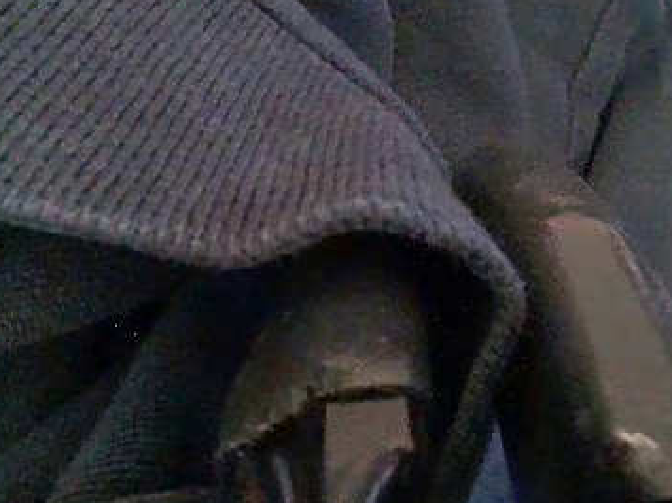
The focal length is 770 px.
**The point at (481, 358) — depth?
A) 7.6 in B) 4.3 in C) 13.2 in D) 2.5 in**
D

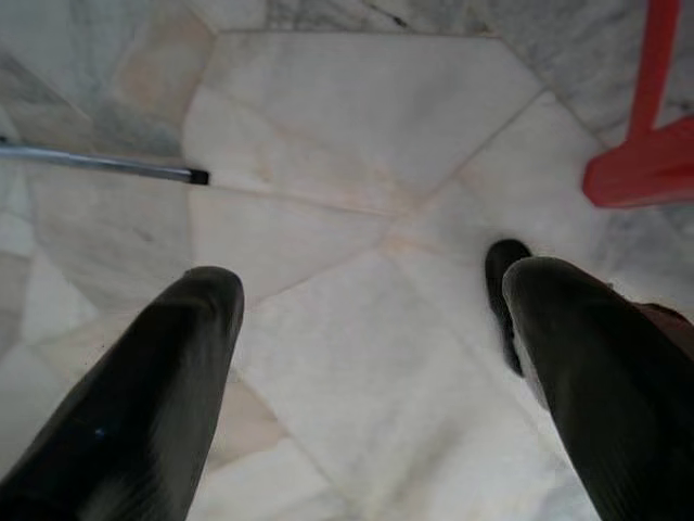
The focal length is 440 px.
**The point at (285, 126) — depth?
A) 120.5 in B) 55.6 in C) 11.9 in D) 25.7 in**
D

